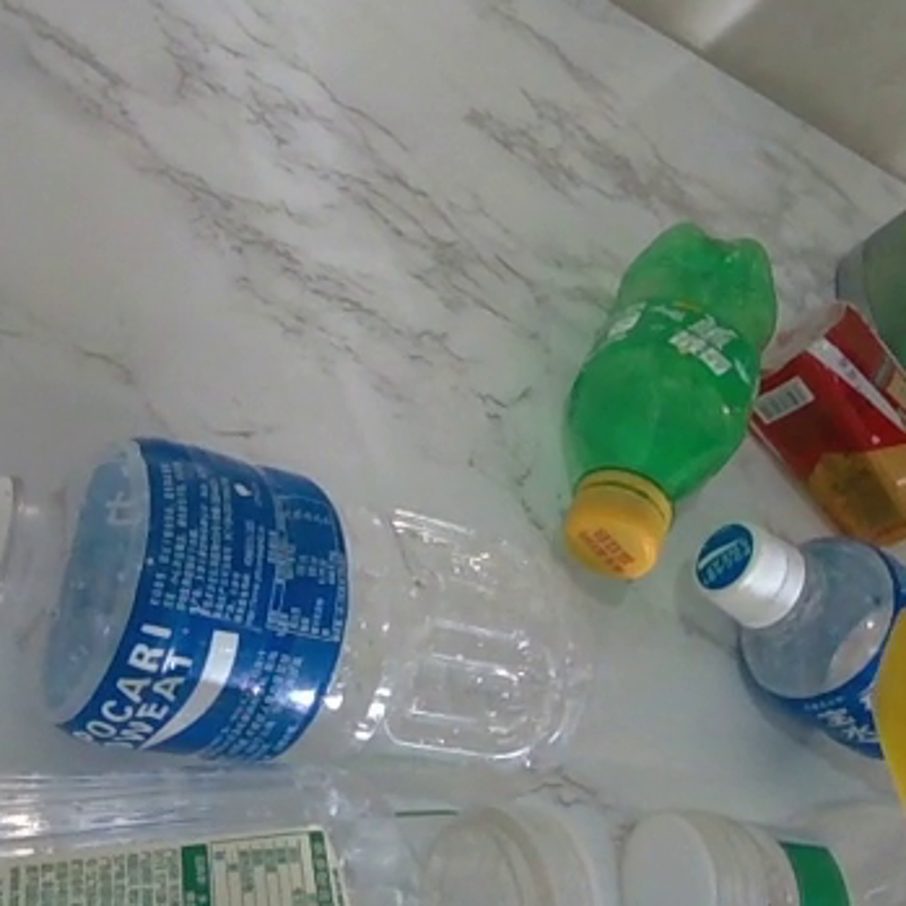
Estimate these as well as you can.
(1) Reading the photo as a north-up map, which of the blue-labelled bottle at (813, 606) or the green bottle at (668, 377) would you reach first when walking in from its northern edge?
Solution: the green bottle
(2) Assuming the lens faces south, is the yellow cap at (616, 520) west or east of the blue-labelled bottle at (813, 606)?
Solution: east
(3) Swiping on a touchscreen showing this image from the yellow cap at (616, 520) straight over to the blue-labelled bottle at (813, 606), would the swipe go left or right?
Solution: right
